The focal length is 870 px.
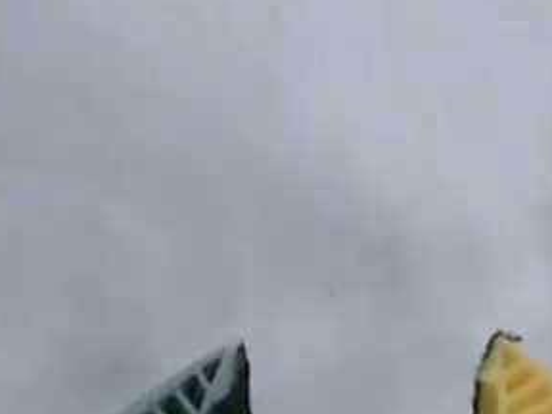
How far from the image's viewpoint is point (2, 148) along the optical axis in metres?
0.14

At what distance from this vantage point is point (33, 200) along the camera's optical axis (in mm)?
144

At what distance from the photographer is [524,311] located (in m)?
0.14

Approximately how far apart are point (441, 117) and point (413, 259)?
24 mm

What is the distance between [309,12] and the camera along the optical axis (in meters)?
0.14

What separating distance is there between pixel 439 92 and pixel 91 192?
59 mm

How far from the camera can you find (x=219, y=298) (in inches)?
5.68

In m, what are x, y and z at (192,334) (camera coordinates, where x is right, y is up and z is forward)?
(-0.014, -0.021, 0.145)

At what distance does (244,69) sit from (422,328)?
5.2 cm

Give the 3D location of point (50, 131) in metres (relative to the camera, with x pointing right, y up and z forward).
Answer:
(-0.036, 0.012, 0.142)

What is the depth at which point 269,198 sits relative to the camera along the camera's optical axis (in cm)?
14.3

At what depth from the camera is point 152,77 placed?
5.57 inches

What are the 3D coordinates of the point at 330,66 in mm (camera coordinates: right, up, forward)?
(9, 23, 141)

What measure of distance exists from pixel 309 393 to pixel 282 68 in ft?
0.18

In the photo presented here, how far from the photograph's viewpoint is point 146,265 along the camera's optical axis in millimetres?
144

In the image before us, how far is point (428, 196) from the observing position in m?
0.14

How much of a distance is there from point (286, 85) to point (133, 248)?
0.04 m
